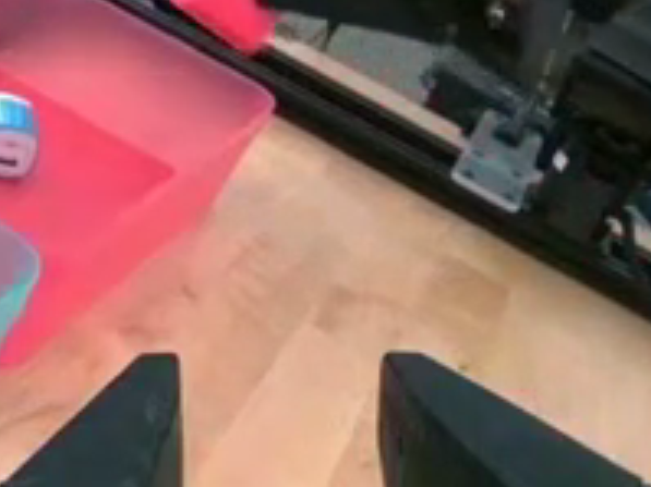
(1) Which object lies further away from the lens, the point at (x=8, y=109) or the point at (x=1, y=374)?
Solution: As for the point at (x=8, y=109) and the point at (x=1, y=374), the farther away is the point at (x=8, y=109).
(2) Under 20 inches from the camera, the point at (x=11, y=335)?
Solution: Yes
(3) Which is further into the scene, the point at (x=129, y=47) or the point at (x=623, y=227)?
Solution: Looking at the point at (x=129, y=47) and the point at (x=623, y=227), the one further back is the point at (x=623, y=227).
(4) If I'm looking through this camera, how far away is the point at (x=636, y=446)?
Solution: Measured from the camera, the point at (x=636, y=446) is 22.8 inches away.
